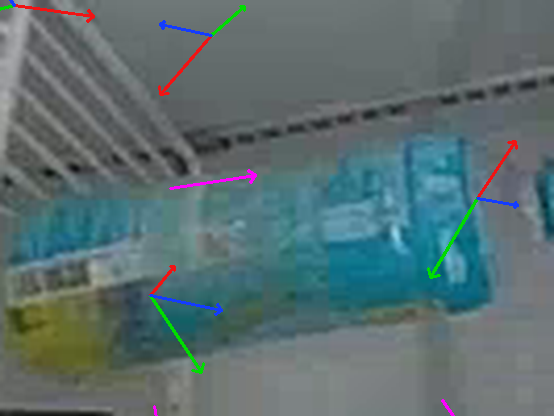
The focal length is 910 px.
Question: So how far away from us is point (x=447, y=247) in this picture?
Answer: around 10.8 in

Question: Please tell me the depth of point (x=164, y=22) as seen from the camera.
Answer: around 16.5 in

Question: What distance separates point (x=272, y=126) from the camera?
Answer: around 19.3 in

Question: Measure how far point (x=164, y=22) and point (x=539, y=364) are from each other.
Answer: around 9.4 in

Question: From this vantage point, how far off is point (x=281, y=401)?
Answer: around 18.4 in

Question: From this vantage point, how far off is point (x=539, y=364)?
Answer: around 17.0 in

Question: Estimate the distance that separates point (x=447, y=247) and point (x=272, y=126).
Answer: around 9.0 in

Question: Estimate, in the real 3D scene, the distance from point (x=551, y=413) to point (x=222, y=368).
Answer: around 6.6 in

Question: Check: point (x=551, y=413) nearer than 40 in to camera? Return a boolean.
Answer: true

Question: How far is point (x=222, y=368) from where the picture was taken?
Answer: around 19.0 in

